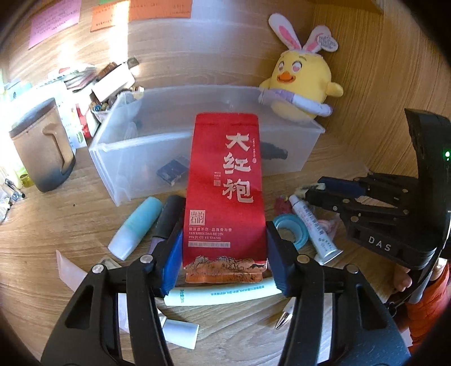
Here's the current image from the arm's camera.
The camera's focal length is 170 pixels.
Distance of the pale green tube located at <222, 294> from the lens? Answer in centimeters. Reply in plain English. The camera depth at the pale green tube located at <222, 294> is 10.7 centimeters.
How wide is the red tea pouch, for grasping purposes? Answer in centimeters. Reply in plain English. The red tea pouch is approximately 5.2 centimeters in width.
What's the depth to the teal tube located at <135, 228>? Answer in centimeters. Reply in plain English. The camera depth at the teal tube located at <135, 228> is 13.8 centimeters.
